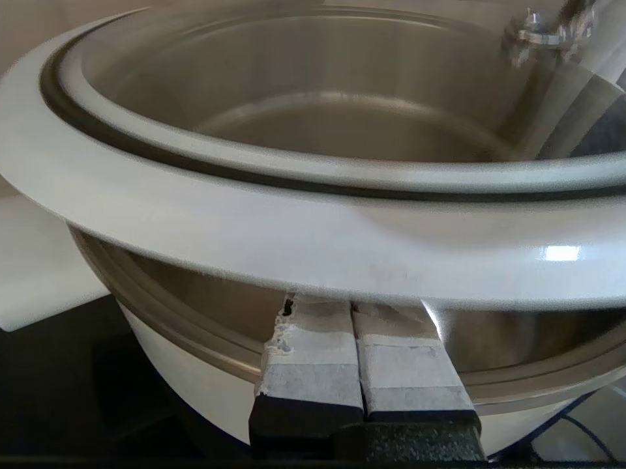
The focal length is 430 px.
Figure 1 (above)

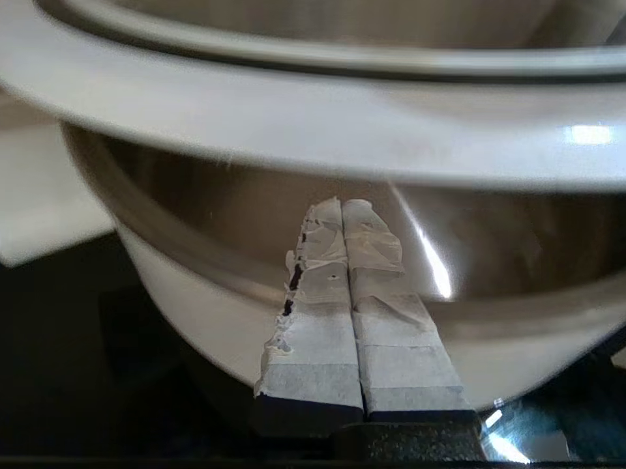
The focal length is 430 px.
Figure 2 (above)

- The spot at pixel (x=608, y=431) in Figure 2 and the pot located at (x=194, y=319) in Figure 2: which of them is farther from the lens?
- the spot at pixel (x=608, y=431) in Figure 2
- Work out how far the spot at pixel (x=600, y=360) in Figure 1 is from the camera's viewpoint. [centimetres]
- 13.6 centimetres
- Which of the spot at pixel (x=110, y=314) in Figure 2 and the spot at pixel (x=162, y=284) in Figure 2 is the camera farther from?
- the spot at pixel (x=110, y=314) in Figure 2
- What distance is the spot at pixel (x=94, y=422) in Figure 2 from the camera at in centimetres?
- 21.2 centimetres
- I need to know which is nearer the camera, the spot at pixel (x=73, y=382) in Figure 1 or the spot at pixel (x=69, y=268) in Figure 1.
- the spot at pixel (x=69, y=268) in Figure 1
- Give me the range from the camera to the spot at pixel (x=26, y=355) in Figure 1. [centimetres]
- 25.2 centimetres
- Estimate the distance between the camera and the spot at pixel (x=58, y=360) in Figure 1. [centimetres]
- 25.1 centimetres
